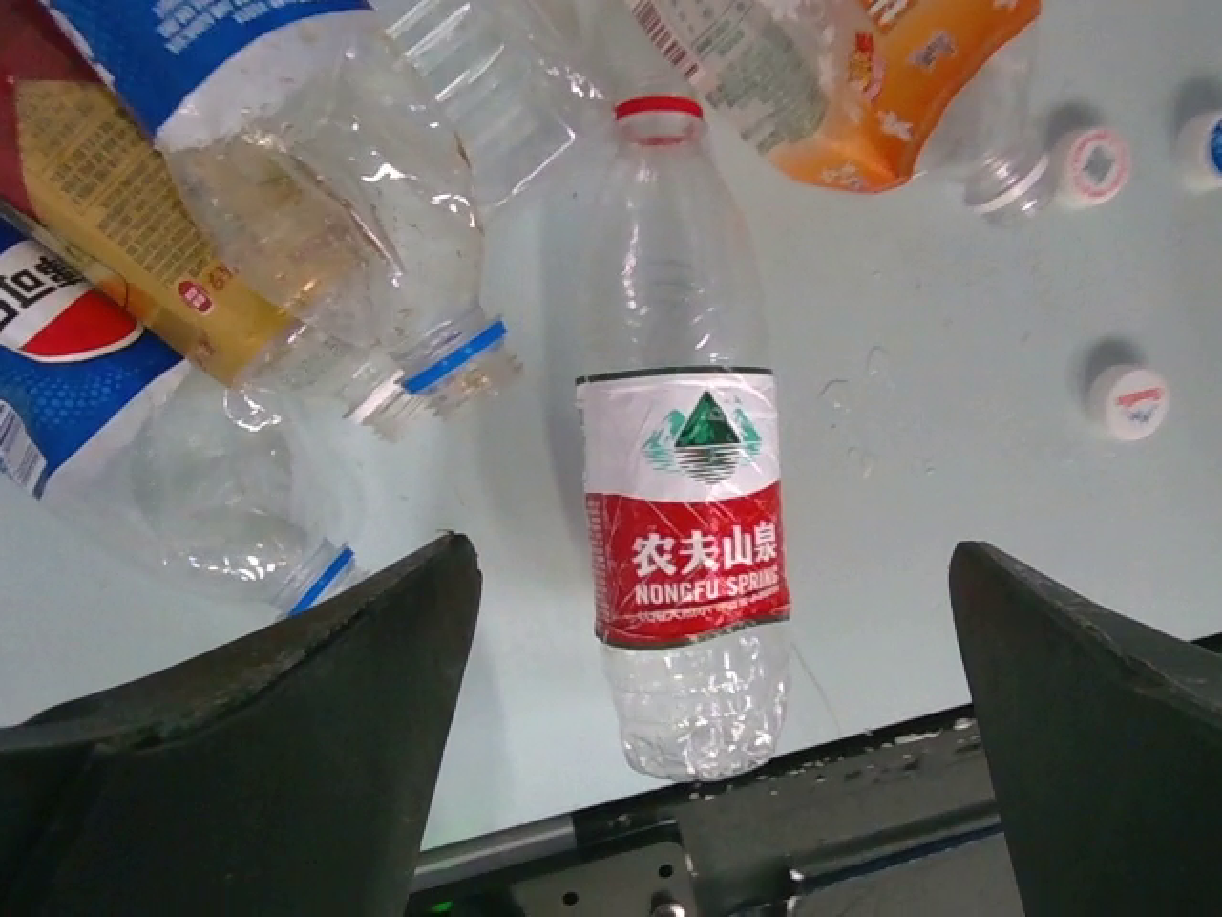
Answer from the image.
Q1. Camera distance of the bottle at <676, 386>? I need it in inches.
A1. 9.6

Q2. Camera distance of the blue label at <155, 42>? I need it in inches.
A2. 6.5

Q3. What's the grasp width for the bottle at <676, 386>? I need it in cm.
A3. 6.1

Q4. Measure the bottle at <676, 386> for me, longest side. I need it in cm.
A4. 22.4

